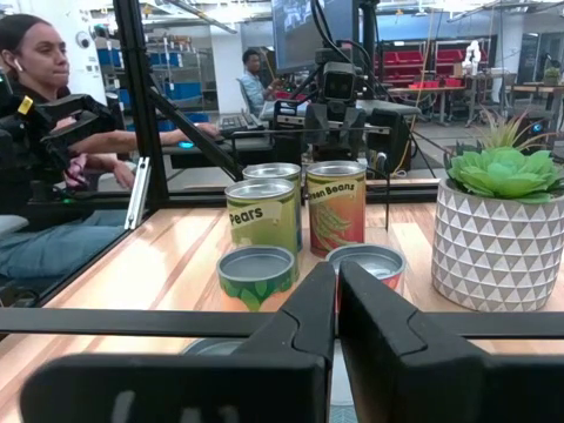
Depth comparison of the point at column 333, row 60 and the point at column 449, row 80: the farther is the point at column 449, row 80.
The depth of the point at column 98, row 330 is 119 mm.
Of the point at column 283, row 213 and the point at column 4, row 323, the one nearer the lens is the point at column 4, row 323.
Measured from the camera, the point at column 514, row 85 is 4113 mm away.
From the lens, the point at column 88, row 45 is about 3984 mm away.
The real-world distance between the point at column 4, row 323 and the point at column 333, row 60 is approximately 576 mm.
